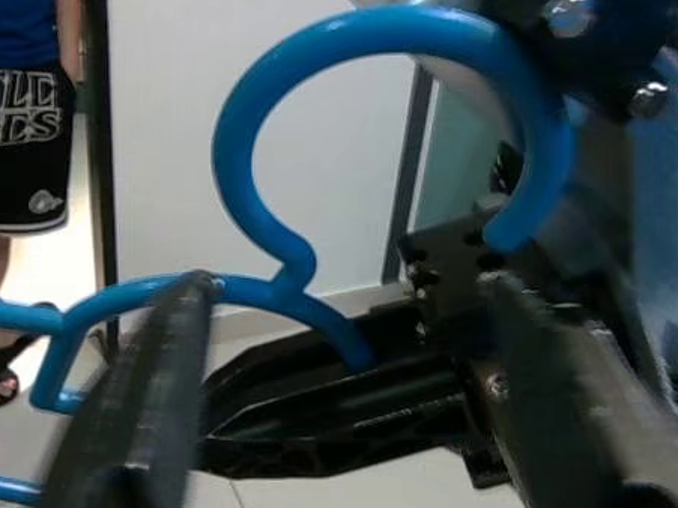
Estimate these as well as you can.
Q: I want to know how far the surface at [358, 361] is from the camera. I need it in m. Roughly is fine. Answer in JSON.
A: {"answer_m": 0.13}
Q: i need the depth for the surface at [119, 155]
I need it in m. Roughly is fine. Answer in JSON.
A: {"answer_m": 1.18}
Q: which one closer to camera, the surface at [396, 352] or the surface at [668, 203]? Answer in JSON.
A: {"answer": "surface at [668, 203]"}
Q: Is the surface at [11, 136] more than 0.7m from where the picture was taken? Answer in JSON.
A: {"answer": true}
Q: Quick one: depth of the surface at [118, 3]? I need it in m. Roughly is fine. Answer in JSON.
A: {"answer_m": 1.07}
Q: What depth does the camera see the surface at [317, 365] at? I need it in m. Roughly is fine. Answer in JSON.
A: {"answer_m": 0.14}
